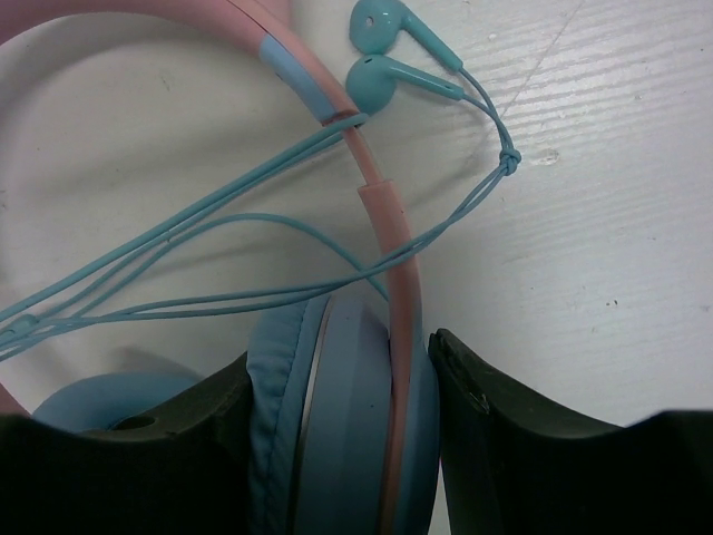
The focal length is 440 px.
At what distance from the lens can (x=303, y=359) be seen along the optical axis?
102 millimetres

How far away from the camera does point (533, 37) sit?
13.3 cm

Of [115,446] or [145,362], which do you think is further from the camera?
[145,362]

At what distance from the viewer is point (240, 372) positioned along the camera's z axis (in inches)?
4.04

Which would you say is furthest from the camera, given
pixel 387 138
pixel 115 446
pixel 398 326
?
pixel 387 138

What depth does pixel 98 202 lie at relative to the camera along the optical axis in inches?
6.58

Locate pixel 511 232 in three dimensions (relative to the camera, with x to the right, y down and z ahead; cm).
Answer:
(5.1, -1.3, 15.0)

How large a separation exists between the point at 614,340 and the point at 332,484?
11.9cm

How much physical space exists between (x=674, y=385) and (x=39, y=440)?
187 mm

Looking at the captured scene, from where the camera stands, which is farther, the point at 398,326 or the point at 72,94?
the point at 72,94

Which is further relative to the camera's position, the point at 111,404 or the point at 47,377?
the point at 47,377

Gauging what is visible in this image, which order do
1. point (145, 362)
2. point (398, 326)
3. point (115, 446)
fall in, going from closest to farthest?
1. point (115, 446)
2. point (398, 326)
3. point (145, 362)

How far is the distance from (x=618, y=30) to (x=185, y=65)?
0.139 m

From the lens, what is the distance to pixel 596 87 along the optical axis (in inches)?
5.29

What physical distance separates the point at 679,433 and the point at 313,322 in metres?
0.083

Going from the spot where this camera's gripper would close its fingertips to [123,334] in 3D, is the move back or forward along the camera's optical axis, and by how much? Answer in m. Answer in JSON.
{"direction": "forward", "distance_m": 0.034}

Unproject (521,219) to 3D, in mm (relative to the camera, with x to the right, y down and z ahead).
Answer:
(54, -17, 148)

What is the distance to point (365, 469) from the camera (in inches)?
3.69

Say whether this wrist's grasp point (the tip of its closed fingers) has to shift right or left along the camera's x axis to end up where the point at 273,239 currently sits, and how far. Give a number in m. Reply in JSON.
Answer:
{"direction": "left", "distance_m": 0.031}

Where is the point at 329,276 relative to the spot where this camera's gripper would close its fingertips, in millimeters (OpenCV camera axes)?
(-10, -21, 15)

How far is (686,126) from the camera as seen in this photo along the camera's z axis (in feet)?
0.440

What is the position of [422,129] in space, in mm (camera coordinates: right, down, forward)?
(20, -46, 145)

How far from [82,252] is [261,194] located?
0.262ft

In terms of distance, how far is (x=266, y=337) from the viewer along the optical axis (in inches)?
4.22

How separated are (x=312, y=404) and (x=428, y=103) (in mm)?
101

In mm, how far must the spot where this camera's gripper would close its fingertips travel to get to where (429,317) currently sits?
31

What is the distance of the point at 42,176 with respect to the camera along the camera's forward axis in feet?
0.549
